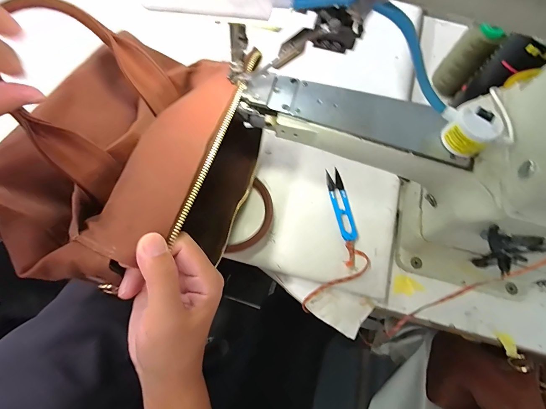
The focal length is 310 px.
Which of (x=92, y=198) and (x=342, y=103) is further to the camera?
(x=342, y=103)

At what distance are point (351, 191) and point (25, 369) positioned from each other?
46.1 cm

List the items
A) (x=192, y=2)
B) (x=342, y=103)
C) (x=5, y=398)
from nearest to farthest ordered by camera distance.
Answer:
1. (x=192, y=2)
2. (x=342, y=103)
3. (x=5, y=398)

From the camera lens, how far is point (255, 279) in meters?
0.984

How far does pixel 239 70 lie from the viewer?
0.274m

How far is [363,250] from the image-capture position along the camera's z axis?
14.75 inches

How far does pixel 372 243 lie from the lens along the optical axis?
0.378 metres

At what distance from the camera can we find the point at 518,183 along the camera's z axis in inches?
10.07

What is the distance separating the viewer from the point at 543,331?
1.244 ft

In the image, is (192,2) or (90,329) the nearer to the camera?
(192,2)

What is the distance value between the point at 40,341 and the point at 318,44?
1.539 feet

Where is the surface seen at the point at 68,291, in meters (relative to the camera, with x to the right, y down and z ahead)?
(-0.282, 0.120, 0.424)

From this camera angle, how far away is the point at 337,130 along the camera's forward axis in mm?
284

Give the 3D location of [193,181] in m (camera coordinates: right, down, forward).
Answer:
(-0.064, -0.018, 0.247)

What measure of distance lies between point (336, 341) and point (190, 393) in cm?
104.4

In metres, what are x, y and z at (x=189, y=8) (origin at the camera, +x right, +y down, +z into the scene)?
(-0.046, -0.108, 0.169)

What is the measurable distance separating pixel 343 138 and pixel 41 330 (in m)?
0.441

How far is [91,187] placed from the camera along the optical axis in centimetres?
25.9

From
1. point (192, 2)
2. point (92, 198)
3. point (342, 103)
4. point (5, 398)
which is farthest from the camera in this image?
point (5, 398)

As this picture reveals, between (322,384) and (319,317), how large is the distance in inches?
37.88

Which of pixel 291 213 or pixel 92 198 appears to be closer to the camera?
pixel 92 198

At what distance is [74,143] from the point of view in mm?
250

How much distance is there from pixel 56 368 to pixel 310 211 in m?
0.367
